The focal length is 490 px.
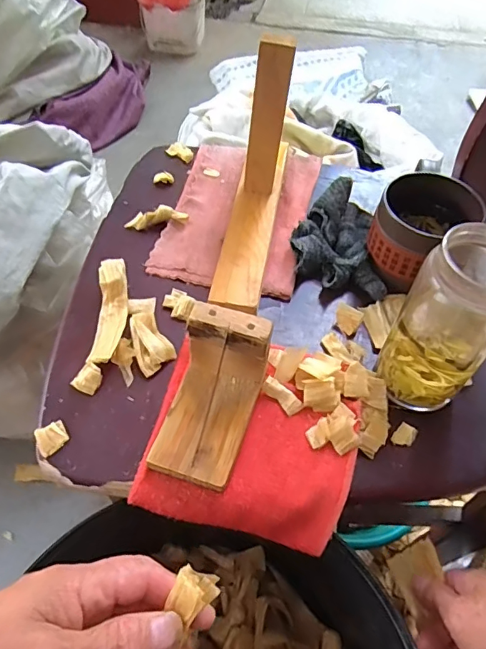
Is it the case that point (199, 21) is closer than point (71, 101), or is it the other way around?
point (71, 101)

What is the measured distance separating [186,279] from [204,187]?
146 mm

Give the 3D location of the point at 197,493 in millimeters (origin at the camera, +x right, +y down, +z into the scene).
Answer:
(-34, 125, 359)

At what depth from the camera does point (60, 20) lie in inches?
52.68

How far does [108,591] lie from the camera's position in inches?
9.44

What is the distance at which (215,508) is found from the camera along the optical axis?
35.6 centimetres

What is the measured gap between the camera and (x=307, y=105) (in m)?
0.806

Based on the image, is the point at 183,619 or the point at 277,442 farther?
the point at 277,442

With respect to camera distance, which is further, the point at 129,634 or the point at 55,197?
the point at 55,197

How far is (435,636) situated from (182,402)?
26.6 centimetres

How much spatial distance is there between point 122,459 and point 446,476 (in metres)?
0.252

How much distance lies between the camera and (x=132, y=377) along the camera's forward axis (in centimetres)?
41.5

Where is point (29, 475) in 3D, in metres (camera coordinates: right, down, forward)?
(-0.344, 0.243, 0.781)

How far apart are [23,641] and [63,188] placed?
559 mm

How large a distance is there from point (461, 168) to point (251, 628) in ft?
1.730

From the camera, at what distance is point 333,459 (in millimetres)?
372

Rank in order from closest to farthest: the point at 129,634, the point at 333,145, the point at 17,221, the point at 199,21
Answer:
the point at 129,634 < the point at 17,221 < the point at 333,145 < the point at 199,21

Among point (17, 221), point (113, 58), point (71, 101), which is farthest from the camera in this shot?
point (113, 58)

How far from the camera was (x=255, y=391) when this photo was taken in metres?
0.389

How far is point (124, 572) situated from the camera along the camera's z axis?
24.9cm

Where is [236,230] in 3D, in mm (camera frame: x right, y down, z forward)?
(-7, -97, 501)

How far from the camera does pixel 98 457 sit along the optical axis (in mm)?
372

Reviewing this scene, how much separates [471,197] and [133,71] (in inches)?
54.09
